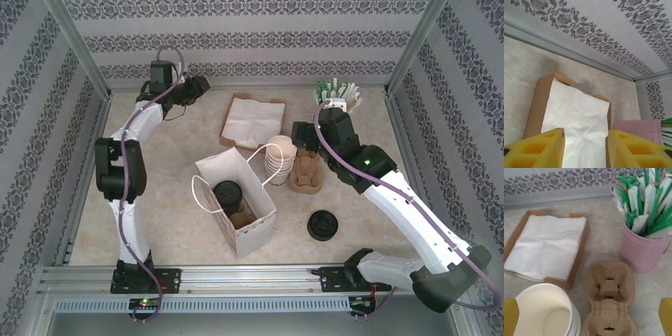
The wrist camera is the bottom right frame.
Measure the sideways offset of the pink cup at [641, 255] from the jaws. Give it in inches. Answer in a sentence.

My estimate is 4.5 inches to the right.

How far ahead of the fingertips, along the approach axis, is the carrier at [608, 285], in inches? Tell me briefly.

8.8 inches more.

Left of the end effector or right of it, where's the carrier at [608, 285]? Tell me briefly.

Right, I think.

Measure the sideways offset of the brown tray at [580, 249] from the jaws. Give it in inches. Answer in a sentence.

My estimate is 0.8 inches to the left.

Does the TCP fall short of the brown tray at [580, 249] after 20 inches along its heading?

no

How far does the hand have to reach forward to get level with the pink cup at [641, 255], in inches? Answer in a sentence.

I'd say 8.7 inches.

